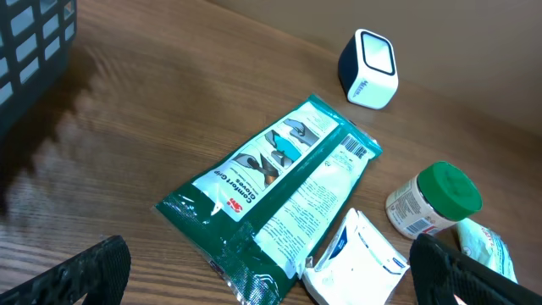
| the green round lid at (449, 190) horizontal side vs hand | right |
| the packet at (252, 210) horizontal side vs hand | left |
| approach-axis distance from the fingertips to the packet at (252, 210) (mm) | 148 |
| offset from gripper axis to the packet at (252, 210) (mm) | 18 left / 98 down |
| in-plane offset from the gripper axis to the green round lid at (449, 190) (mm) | 194 right / 95 down |
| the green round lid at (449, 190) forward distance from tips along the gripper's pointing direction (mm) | 179 |
